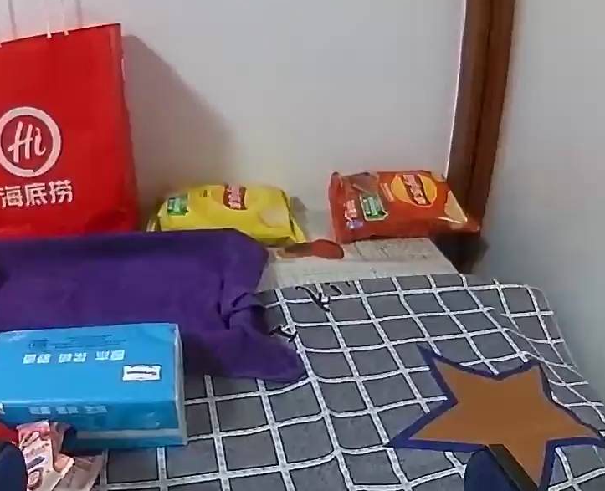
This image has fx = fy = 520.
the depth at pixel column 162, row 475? 12.7in.
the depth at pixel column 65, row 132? 20.6in.
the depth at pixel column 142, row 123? 25.3in.
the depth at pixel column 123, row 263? 22.5in.
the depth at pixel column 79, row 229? 22.5in.
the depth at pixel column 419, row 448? 13.8in.
